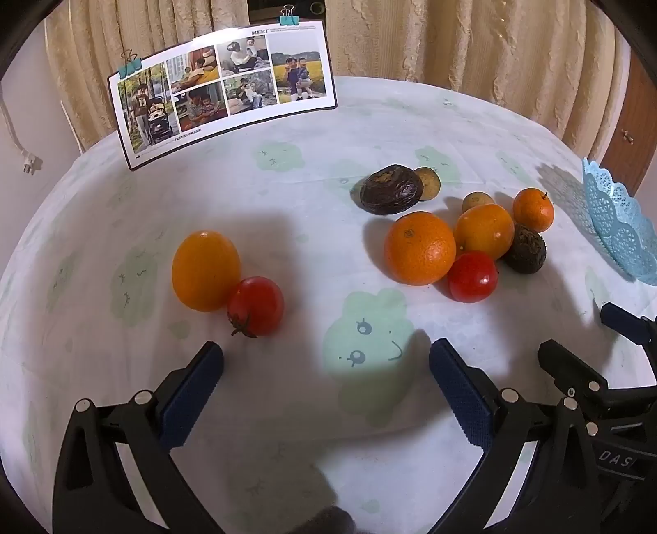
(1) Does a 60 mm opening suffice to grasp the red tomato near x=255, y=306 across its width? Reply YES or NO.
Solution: YES
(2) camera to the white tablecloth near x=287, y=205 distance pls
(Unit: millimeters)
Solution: roughly 174 mm
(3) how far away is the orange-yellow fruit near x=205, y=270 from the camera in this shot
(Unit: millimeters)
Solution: roughly 105 mm
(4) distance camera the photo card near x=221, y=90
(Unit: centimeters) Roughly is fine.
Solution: roughly 23 cm
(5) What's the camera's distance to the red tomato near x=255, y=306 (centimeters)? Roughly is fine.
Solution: roughly 10 cm
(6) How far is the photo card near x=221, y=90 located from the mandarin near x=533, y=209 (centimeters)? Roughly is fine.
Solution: roughly 35 cm
